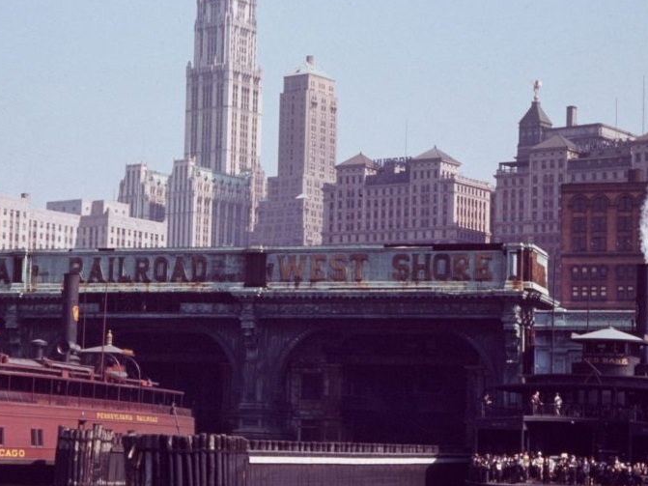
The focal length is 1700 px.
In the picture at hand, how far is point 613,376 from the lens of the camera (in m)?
79.1

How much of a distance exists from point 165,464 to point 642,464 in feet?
69.4

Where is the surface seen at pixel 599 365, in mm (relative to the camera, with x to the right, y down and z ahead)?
(12822, 5712, 80110)

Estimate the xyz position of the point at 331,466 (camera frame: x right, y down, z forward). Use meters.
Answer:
(0.33, 9.63, 73.86)

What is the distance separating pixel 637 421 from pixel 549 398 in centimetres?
543

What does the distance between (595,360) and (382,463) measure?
445 inches

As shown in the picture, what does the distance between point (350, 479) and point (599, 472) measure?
10.7 meters

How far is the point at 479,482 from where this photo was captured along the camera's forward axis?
74.6 metres

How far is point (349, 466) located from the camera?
75.0m

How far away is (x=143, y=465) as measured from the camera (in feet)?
218

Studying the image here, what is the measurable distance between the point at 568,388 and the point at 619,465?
6.36 meters

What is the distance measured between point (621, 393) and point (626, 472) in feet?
20.9

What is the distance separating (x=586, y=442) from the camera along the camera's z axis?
7620 cm

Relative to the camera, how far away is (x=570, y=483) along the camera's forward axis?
239 feet

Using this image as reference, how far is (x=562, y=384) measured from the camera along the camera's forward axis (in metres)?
78.1

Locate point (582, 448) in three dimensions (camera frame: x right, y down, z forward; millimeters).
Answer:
(11458, 9109, 76196)

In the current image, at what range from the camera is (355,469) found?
75.2m

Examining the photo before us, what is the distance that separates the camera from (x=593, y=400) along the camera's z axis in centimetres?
7806
